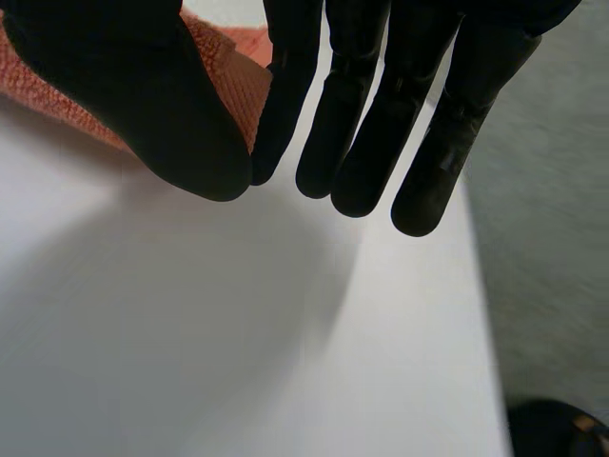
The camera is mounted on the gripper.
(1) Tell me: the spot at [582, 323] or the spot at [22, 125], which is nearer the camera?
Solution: spot at [22, 125]
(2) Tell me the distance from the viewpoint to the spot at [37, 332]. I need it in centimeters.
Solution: 12.5
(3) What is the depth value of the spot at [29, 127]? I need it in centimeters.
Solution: 15.4
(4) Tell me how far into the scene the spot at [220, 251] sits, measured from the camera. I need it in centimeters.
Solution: 18.7
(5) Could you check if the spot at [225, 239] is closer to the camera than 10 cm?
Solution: nope
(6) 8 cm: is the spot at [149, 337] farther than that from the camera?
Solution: yep
